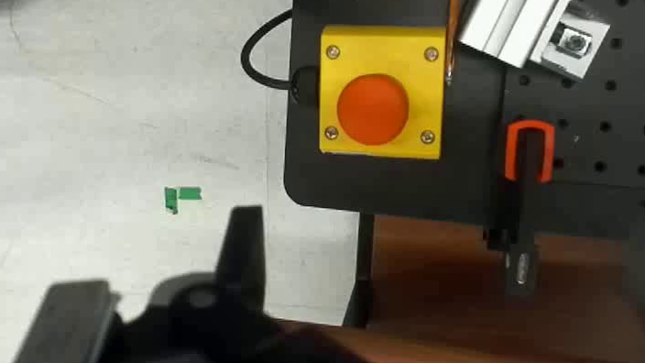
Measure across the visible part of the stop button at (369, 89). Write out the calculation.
Actual size ≈ 7.5 cm
Endpoints: (315, 87), (443, 93)
Size in the image = √((443 - 315)² + (93 - 87)²) = 128 px
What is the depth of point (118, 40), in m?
1.236
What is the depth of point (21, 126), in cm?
130.5
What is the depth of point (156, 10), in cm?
121.1
